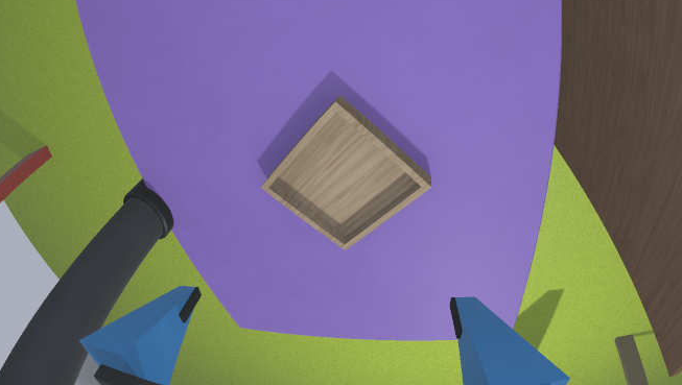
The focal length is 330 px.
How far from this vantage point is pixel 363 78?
0.280 metres

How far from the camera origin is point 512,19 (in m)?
0.217

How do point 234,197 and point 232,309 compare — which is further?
point 232,309

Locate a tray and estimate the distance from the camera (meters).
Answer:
[346, 176], 0.342 meters

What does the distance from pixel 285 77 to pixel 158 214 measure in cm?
28.3

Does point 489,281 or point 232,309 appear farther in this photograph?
point 232,309

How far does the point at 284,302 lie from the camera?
51.4 cm

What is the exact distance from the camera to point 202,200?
0.416 m

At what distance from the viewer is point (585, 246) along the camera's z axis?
1.240m

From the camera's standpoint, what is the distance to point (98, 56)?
12.48 inches

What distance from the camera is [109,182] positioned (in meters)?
1.686

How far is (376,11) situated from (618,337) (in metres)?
2.665

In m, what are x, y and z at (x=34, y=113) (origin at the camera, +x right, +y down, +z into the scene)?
(-2.100, -0.541, 1.521)

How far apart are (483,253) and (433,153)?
150mm

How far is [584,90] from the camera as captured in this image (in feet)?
2.155

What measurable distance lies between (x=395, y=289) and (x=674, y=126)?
0.528 metres

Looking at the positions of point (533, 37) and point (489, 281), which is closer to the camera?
point (533, 37)

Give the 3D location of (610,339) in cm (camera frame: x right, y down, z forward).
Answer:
(192.0, 107.7, 163.7)
